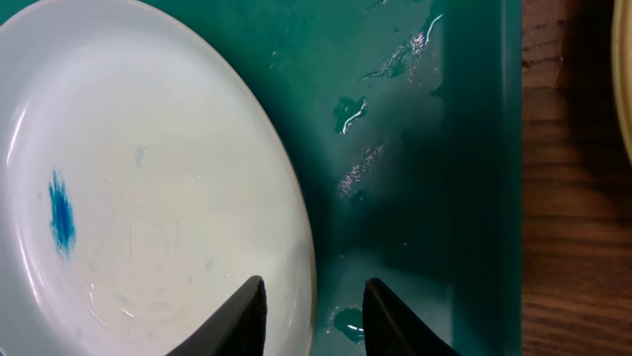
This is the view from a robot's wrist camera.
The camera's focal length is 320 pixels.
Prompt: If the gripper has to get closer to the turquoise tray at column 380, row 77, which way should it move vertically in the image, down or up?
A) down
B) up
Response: B

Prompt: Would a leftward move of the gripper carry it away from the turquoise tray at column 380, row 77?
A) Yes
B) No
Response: A

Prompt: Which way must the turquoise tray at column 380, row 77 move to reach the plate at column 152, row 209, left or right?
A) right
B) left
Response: B

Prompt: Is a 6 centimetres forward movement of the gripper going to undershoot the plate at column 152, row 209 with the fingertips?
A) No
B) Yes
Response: A

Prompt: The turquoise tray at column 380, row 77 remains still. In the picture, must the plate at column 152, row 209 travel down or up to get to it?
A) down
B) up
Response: B

